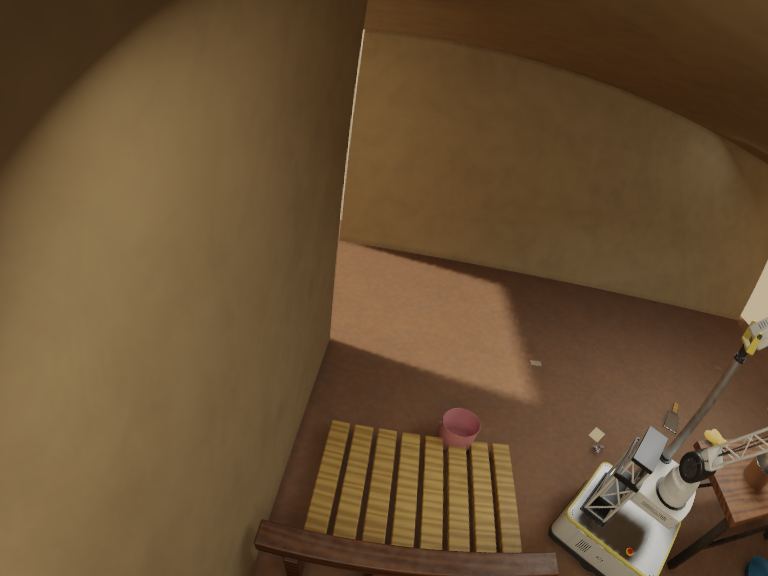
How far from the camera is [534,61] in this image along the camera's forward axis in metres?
3.281

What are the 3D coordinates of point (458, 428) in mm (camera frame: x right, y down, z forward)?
(477, 900, 2332)

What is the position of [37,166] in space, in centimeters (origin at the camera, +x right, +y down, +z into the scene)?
(-37.8, -13.2, 28.6)

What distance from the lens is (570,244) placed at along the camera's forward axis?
423.3 cm

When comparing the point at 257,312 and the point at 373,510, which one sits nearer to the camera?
the point at 257,312

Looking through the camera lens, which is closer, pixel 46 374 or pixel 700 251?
pixel 46 374

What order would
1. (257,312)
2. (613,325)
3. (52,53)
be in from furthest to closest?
1. (613,325)
2. (257,312)
3. (52,53)

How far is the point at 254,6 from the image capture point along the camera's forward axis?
2.170 feet

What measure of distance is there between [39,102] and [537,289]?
14.645 ft

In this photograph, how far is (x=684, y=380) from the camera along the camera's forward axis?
117.58 inches

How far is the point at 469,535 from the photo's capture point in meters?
1.686

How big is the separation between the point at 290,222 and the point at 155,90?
0.903 m

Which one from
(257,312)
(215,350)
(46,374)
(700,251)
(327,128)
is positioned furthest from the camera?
(700,251)

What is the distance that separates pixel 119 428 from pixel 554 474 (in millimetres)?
2352

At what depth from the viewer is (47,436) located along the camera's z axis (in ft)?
1.104

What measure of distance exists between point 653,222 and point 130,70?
5.141m

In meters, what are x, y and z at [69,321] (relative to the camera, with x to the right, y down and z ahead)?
(-0.406, 0.043, 0.382)

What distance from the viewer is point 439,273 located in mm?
4160

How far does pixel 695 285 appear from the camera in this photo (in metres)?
4.251

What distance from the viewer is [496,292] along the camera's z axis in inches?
156.52

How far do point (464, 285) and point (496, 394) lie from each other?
157.5 cm

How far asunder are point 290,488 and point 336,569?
512 mm

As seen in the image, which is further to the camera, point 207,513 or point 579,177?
point 579,177
